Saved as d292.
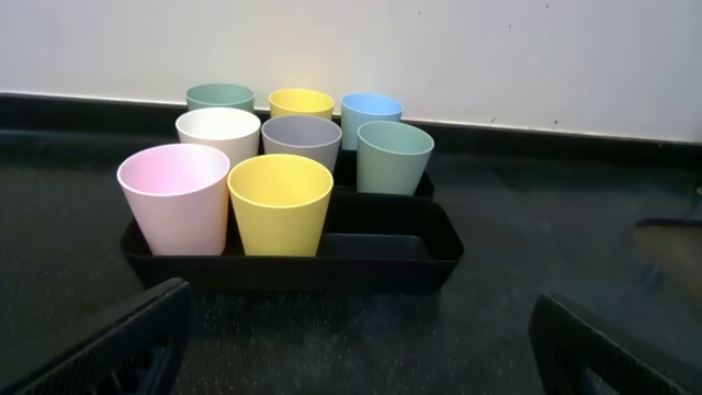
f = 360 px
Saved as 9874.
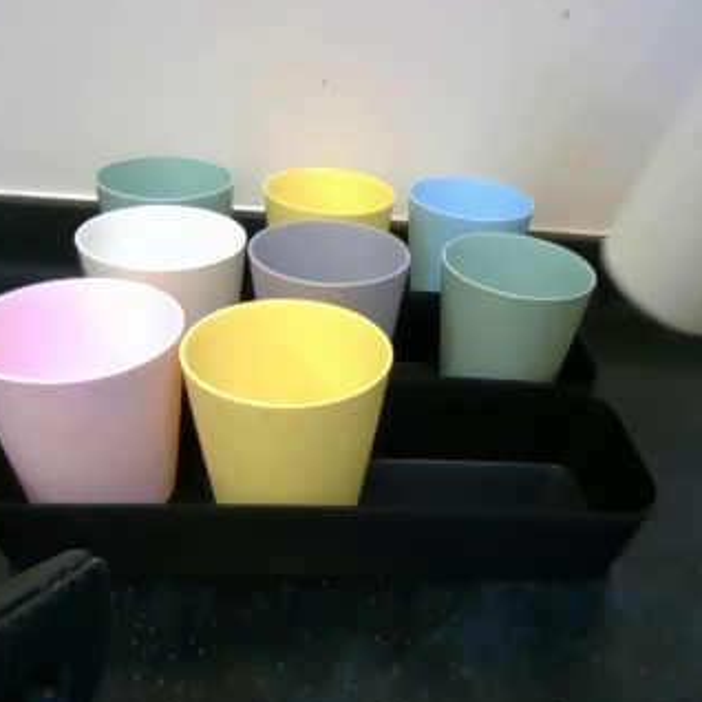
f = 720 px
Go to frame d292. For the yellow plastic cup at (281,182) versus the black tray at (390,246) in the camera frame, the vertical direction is up.
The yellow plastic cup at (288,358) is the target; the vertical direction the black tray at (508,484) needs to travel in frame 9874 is up.
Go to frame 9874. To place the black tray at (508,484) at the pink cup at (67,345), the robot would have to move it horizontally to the left in the image.
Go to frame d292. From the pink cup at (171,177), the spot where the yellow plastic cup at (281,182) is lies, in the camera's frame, 0.091 meters right, 0.004 meters down and 0.014 meters forward.
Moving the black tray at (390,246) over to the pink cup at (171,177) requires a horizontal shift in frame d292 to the left.
